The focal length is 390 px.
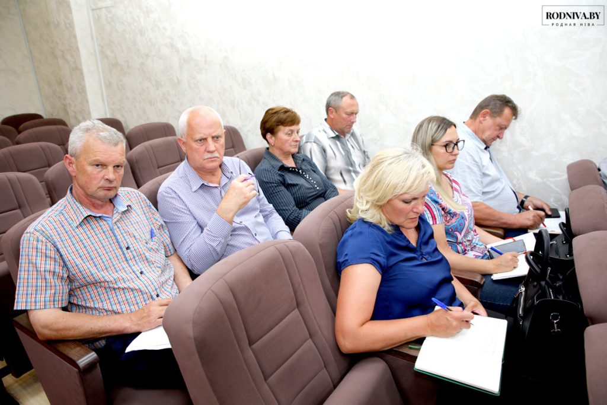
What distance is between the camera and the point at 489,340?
1211 millimetres

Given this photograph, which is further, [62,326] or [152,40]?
[152,40]

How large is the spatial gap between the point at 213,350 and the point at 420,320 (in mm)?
661

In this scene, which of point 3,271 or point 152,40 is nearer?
point 3,271

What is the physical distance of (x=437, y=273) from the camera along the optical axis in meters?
1.41

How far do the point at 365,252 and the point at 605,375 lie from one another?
68 centimetres

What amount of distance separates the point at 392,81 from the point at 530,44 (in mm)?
954

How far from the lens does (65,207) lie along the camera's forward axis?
1.36 metres

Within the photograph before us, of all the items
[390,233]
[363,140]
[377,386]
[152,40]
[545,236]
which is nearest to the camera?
[377,386]

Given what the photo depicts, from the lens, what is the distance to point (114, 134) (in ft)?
4.90

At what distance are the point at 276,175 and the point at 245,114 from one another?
186cm

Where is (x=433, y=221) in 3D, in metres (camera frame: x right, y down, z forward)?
(0.58, 0.08, 1.75)

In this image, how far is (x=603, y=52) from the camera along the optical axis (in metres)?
2.56

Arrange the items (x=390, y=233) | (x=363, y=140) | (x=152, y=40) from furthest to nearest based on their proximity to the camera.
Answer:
1. (x=152, y=40)
2. (x=363, y=140)
3. (x=390, y=233)

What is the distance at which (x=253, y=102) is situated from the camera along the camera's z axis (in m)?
3.86

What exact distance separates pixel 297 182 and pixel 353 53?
1.44 meters

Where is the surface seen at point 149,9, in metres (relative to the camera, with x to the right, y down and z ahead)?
(-1.66, -2.08, 4.24)

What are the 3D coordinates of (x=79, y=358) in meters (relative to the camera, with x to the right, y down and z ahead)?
(-0.64, 0.45, 1.13)

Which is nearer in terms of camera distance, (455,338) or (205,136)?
(455,338)

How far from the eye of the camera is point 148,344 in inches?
49.3

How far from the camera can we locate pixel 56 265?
1267mm

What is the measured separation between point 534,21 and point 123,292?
293 cm

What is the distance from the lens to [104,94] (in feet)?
16.7
